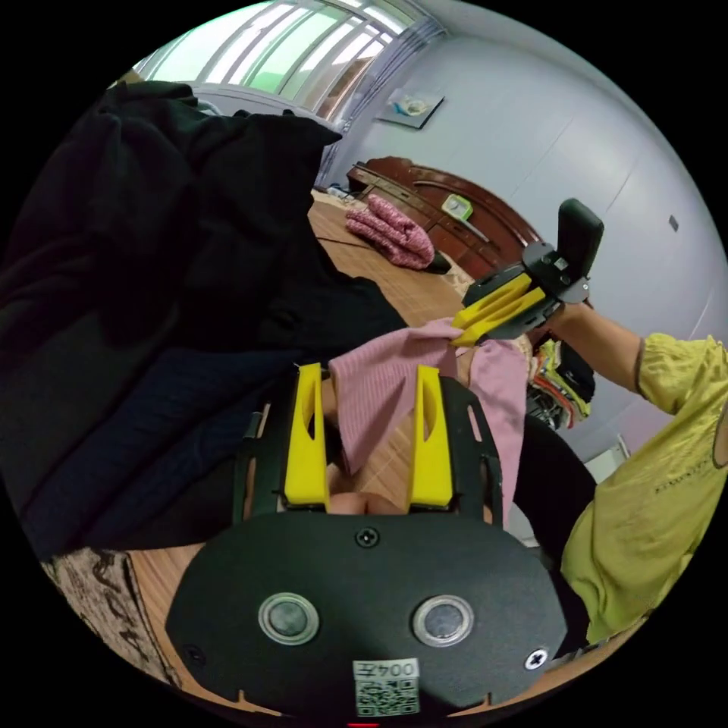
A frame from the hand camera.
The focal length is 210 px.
How much is the distance from pixel 378,531 to pixel 383,213, in centimeters? Tell me briefly. Straight-line distance, pixel 378,531 to pixel 383,213: 121.3 cm.
Let me know the depth of pixel 371,179. I need it in centimeters. Answer in a sentence. The distance between the lens and pixel 371,179 is 189.9 cm.
I'd like the distance from the camera to pixel 484,238. I need it in centimeters. Answer in a sentence. Looking through the camera, pixel 484,238 is about 151.0 cm away.
Where along the depth axis is pixel 450,236, counting from the camera, in centimeters? Answer in a sentence. In this image, the depth of pixel 450,236 is roughly 163.2 cm.
Relative to the camera, is pixel 378,531 farther off than pixel 226,437? no
Is pixel 314,318 set back farther from the camera than pixel 383,213? no
Determine the distance from pixel 450,236 to pixel 314,318. I need it in centimeters. Answer in a sentence. Pixel 450,236 and pixel 314,318 are 190.0 cm apart.
